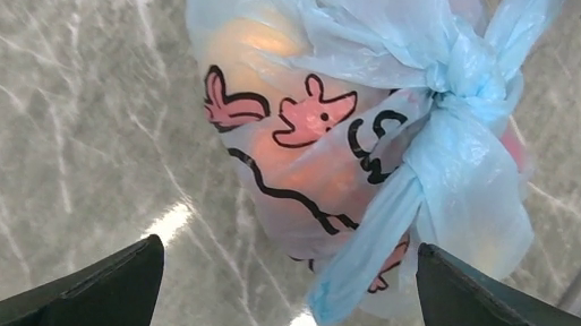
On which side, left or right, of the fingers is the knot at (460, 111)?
right
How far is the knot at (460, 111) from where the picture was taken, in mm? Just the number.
235
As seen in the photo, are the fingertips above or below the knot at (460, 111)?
below
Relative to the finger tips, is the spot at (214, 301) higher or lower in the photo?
lower
